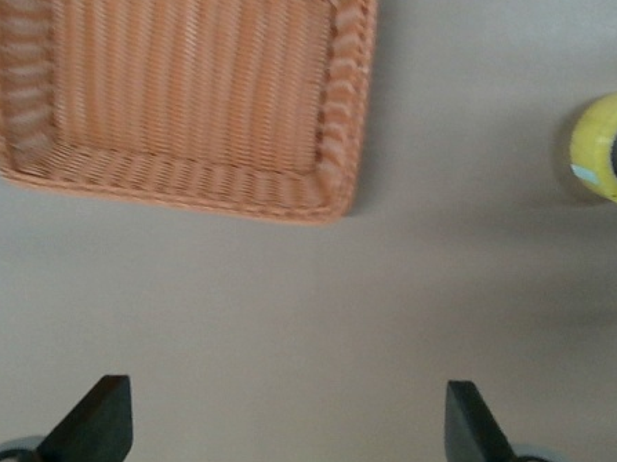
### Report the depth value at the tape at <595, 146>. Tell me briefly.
About 49 cm from the camera.

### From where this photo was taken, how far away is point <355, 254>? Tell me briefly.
About 58 cm.

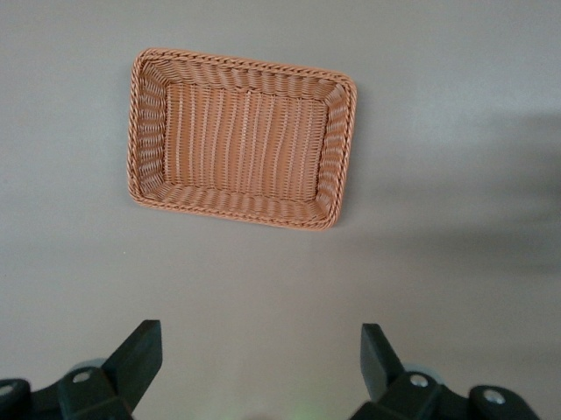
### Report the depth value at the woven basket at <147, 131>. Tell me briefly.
About 55 cm from the camera.

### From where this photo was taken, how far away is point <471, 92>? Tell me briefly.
About 56 cm.

